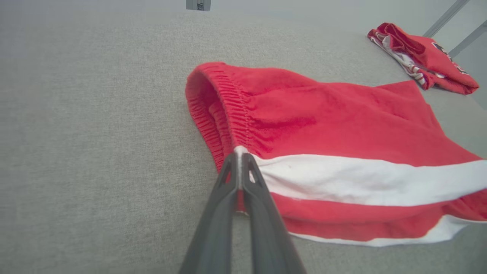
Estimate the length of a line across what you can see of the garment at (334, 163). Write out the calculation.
True size ≈ 15.6 cm
Edge pixels: (327, 242), (343, 82)
Apparent size = √((343 - 327)² + (242 - 82)²) = 161 px
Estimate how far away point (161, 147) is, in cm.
14.9
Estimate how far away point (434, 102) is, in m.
0.30
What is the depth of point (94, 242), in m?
0.11
